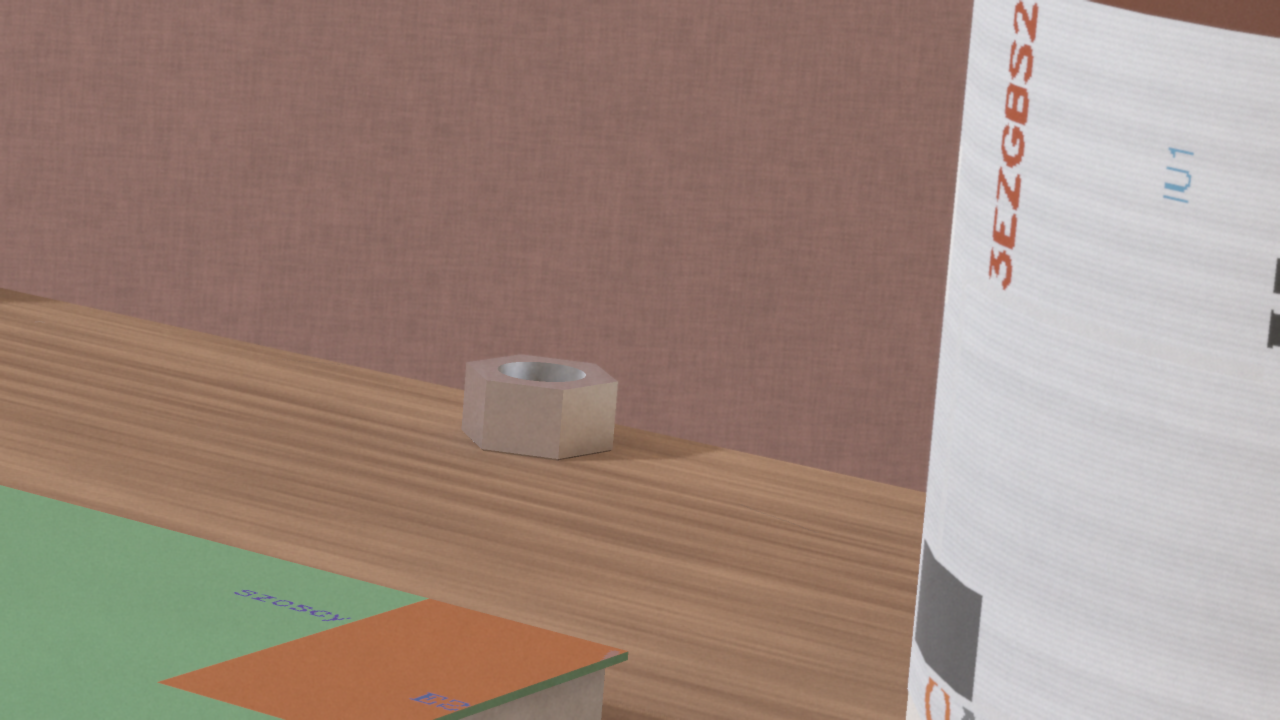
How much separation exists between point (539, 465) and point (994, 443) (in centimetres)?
25.8

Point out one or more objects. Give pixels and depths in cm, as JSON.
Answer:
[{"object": "nut", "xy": [539, 407], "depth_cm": 56.5}]

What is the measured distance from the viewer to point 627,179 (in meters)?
2.768

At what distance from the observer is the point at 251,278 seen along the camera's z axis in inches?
107.95

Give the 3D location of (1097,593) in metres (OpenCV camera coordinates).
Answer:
(0.034, 0.017, 0.298)

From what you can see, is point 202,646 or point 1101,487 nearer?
point 1101,487

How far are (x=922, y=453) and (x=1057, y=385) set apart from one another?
8.373ft

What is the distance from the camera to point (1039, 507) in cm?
30.3

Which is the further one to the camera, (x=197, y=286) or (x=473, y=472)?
(x=197, y=286)

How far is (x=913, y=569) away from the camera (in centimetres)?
52.3

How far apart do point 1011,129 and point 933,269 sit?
99.16 inches

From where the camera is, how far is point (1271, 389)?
28.6 cm

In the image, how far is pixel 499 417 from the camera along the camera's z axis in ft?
1.857

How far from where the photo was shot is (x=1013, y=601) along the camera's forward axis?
1.003ft

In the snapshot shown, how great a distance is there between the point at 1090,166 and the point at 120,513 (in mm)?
247

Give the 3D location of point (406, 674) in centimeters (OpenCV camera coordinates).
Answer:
(-2.4, 3.3, 42.1)

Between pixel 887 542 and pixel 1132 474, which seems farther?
pixel 887 542

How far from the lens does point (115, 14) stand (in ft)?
8.818
